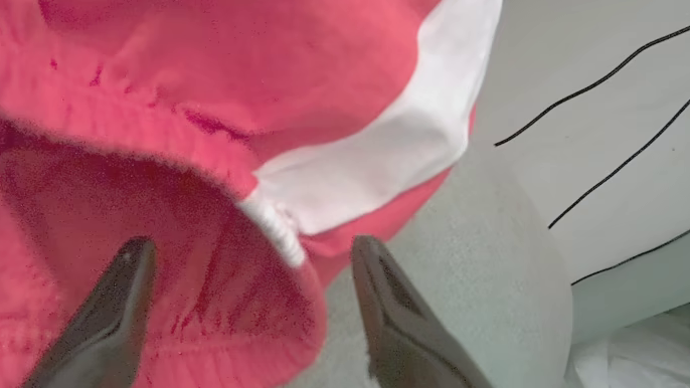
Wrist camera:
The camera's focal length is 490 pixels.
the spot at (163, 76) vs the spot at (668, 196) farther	the spot at (668, 196)
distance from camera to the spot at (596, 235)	37.5 inches
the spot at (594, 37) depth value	35.4 inches
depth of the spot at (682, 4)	33.4 inches
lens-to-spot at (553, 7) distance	36.1 inches
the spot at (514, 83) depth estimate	37.8 inches
